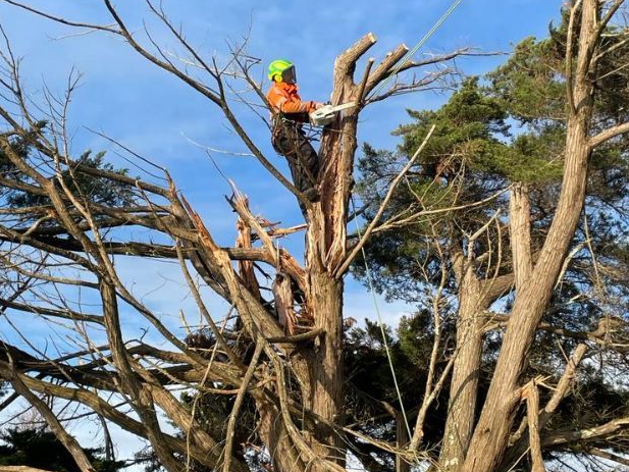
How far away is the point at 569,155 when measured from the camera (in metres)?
7.53

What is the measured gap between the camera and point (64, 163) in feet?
24.0

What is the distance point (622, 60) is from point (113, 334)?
5.36 m

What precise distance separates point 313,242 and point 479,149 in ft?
8.80

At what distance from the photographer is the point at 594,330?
372 inches

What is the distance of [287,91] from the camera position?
303 inches

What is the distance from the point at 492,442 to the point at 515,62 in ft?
18.4

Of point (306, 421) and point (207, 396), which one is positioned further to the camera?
point (207, 396)

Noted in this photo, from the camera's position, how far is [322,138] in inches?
312

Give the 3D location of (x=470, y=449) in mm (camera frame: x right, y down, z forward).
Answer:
(1279, 1750, 7644)

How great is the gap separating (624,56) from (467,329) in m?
2.94

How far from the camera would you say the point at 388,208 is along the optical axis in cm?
1050

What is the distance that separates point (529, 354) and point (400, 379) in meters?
2.89

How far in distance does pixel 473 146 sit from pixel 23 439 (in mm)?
5495

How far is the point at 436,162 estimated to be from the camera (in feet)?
32.8

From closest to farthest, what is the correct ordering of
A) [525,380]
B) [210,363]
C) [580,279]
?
1. [210,363]
2. [525,380]
3. [580,279]

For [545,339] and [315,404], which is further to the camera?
[545,339]

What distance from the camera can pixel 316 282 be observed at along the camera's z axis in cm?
787

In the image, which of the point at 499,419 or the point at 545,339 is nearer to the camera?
the point at 499,419

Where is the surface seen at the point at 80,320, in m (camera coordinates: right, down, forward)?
(-1.74, 0.63, 6.79)

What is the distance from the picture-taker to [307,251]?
7.94m

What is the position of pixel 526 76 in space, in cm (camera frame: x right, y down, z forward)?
(248, -186, 1089)

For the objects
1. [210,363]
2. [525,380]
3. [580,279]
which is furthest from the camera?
[580,279]
